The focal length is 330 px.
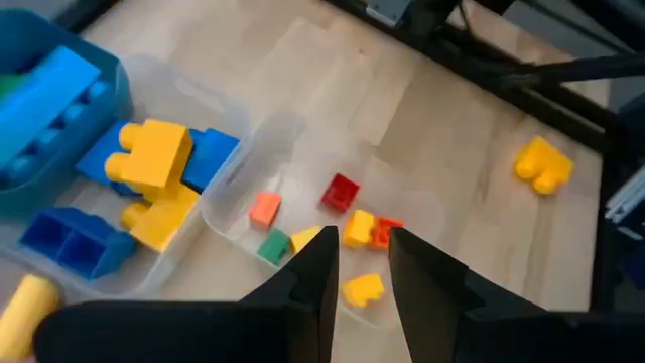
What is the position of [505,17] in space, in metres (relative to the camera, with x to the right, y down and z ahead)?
(0.335, -0.311, 0.600)

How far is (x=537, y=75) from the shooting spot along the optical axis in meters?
0.447

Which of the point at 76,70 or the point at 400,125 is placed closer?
the point at 76,70

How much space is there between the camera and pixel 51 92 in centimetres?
29.2

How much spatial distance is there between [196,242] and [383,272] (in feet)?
0.669

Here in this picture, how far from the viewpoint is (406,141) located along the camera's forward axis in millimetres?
437

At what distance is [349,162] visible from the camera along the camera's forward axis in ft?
1.332

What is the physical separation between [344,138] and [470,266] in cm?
21.9

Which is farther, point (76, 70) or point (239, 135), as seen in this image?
point (239, 135)

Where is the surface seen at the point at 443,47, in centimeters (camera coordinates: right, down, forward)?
(17.9, -20.7, 49.1)

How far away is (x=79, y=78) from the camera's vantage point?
0.303 metres

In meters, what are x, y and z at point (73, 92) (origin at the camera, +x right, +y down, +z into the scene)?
(-0.233, -0.085, 0.297)

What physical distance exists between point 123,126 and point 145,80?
0.113 metres

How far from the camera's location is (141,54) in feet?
1.297

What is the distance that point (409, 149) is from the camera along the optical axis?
43.3 cm

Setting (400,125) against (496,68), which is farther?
(496,68)

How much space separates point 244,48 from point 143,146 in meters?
0.212

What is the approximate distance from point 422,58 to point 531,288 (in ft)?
1.158

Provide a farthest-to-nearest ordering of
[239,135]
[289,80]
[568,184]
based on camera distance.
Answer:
[568,184]
[289,80]
[239,135]

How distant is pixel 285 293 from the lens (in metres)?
0.061

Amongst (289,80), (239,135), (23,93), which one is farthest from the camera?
(289,80)

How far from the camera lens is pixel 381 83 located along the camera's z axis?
46.3 centimetres

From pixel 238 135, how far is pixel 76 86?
0.159 metres
